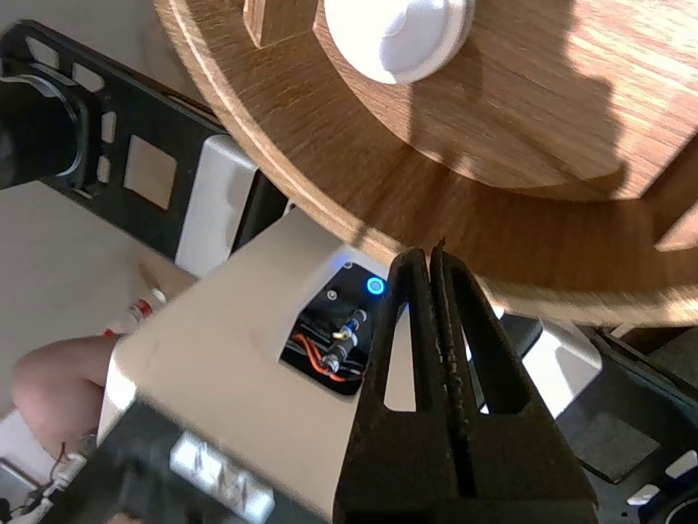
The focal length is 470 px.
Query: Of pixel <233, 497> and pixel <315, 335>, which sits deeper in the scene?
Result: pixel <315, 335>
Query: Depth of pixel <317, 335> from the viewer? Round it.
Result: It's about 41 cm away.
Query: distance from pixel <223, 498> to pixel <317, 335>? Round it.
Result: Close to 24 cm.
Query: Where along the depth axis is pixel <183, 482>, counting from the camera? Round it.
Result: The camera is 18 cm from pixel <183, 482>.
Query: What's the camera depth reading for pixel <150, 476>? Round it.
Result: 18 cm.
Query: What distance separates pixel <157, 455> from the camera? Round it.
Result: Approximately 18 cm.
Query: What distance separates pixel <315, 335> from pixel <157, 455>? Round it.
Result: Roughly 24 cm.
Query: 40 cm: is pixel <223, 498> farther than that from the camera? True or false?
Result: false
